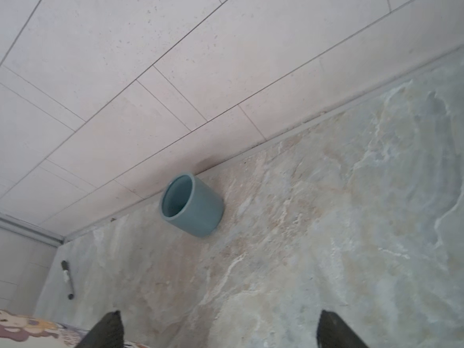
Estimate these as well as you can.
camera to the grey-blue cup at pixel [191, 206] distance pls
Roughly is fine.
I'd say 39 cm.
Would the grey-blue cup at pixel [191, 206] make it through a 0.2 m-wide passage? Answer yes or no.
Yes.
